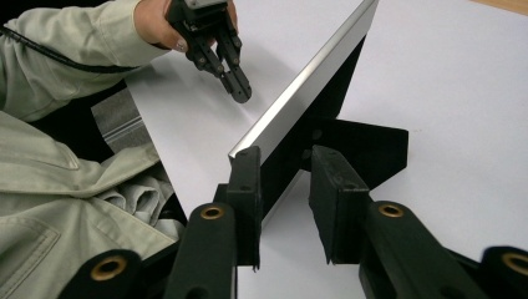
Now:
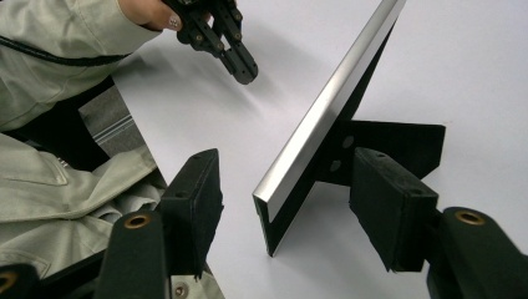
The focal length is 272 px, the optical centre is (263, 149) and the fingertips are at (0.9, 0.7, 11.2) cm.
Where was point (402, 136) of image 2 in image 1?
[369, 136]
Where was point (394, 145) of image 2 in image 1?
[360, 144]
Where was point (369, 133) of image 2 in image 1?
[336, 131]
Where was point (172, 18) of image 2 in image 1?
[179, 41]
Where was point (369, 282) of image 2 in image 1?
[327, 270]
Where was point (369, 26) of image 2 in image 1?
[337, 34]
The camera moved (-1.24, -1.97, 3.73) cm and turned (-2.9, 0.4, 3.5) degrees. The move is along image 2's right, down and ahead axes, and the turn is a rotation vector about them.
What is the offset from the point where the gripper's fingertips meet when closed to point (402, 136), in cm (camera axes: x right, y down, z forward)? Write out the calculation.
Match in image 1: (369, 136)
Lens distortion: small
With the camera's turn undone = (369, 136) rotated by (2.9, -0.4, -3.5) degrees = (366, 116)
Parallax in x = 366 − 402 = -36 px
Pixels from centre = 366 − 263 = 103 px
Depth = (focal length × move right − pixels from centre × move ahead) ÷ parallax = (272 × (-1.24) − 103 × 3.73) ÷ (-36) = (-337.28 − 384.19) ÷ (-36) = -721.47 ÷ (-36) = 20.0 cm
Right of the camera = (x − centre x) × depth ÷ focal length = (402 − 263) × 20.0 ÷ 272 = 10.2 cm
Down from the camera = (y − centre y) × depth ÷ focal length = (136 − 149) × 20.0 ÷ 272 = -1.0 cm
From the fingertips = (right, down, depth) − fingertips = (10.2, -1.0, 20.0) − (0.9, 0.7, 11.2) = (9.3, -1.7, 8.8) cm
Between the fingers? no
